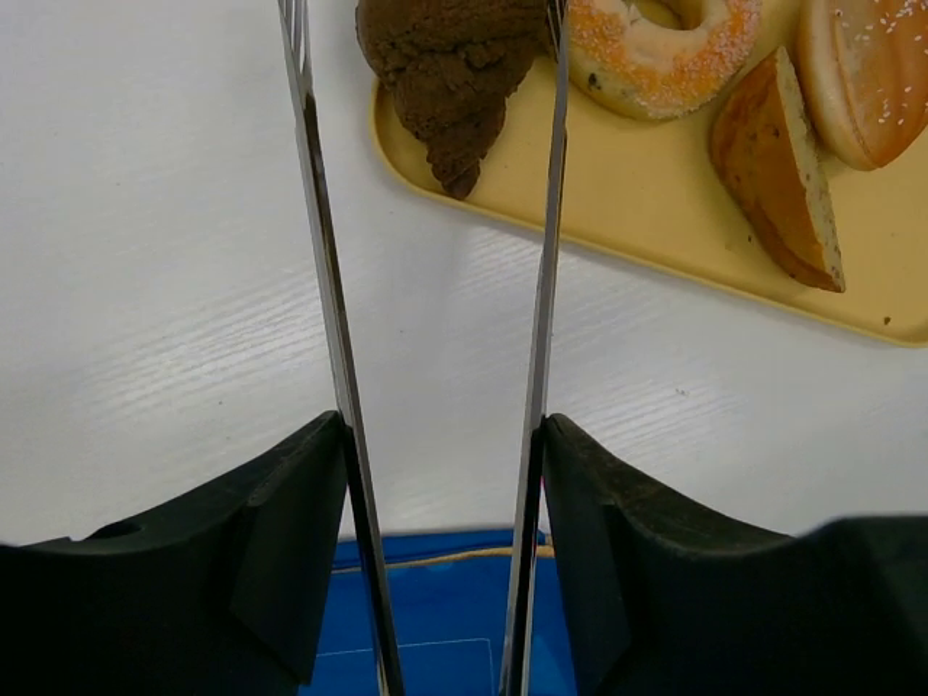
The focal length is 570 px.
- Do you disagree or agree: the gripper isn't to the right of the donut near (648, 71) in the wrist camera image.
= agree
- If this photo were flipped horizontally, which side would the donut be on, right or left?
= left
